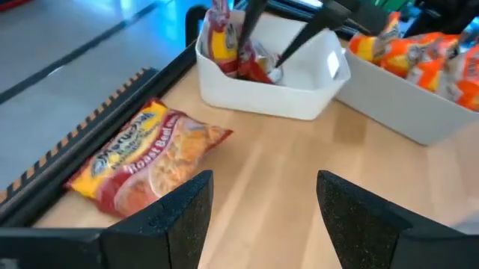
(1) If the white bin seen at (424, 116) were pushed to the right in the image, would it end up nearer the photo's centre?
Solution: No.
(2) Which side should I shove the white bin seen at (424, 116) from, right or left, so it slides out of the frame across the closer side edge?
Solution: Left.
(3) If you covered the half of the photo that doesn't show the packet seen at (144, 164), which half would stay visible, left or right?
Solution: Left.
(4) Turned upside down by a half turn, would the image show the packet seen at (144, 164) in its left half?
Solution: No.
